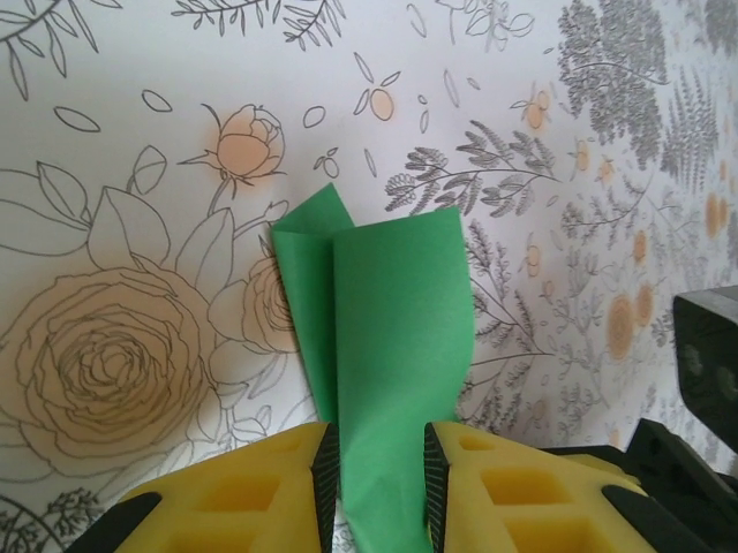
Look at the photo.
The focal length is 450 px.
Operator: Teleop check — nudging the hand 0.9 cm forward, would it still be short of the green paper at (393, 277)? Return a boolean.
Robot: true
